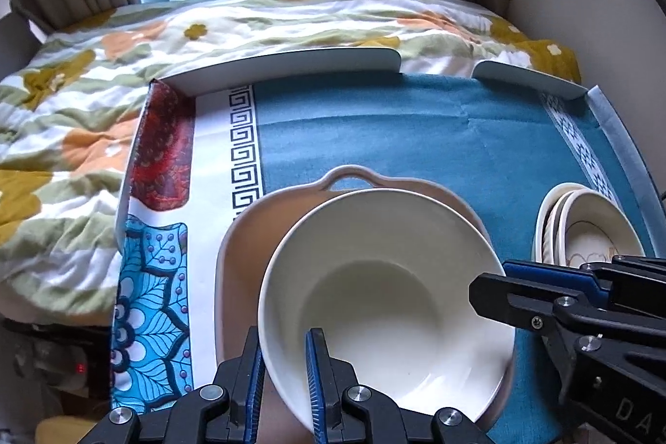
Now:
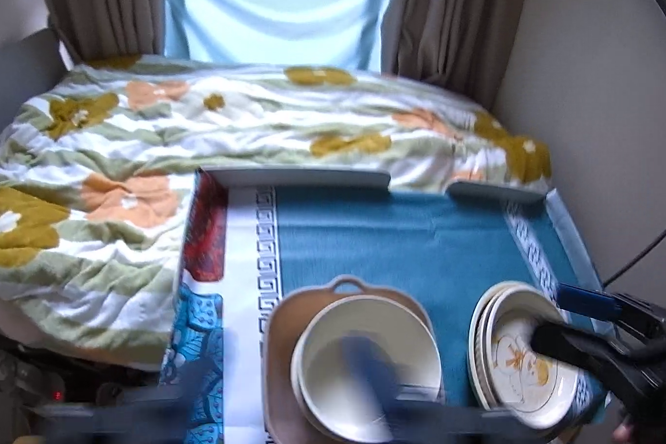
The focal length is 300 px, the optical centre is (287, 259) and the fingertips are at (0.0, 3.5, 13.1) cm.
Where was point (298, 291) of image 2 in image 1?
[272, 195]
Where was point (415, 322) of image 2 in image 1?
[458, 223]
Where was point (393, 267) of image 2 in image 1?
[418, 162]
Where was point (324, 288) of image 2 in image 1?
[313, 187]
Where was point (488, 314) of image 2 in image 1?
[557, 220]
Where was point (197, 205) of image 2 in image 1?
[148, 118]
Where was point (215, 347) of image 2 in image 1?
[177, 294]
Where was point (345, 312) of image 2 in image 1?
[344, 216]
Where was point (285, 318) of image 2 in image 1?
[251, 234]
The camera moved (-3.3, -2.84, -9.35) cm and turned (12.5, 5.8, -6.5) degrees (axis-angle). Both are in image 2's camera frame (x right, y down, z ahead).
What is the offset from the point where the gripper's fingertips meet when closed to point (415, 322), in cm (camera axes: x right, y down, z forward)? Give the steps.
Same point in image 1: (458, 223)
Lens distortion: too large to triangulate
Estimated depth: about 22.7 cm
Right of the camera: about 10.5 cm
Down from the camera: about 5.1 cm
From the fingertips = (right, down, depth) - fingertips = (10.5, 5.1, 22.7) - (0.0, 3.5, 13.1) = (10.5, 1.6, 9.6) cm
Would closing now pinch that exact spot? no
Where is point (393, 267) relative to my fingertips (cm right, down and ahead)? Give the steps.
Same point in image 1: (418, 162)
Lens distortion: too large to triangulate
Estimated depth: about 35.0 cm
Right of the camera: about 12.9 cm
Down from the camera: about 0.9 cm
From the fingertips = (right, down, depth) - fingertips = (12.9, 0.9, 35.0) - (0.0, 3.5, 13.1) = (12.9, -2.6, 21.9) cm
Would closing now pinch that exact spot? no
